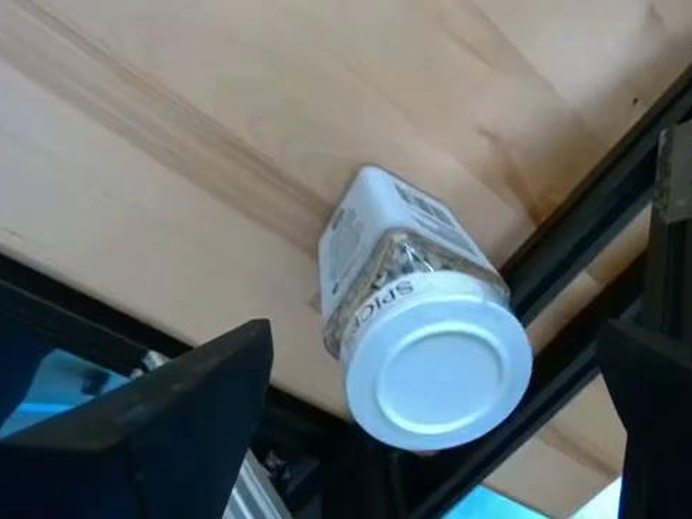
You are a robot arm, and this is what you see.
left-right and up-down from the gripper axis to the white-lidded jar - 0.5 centimetres left, then 0.5 centimetres up
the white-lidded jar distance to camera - 10.4 centimetres
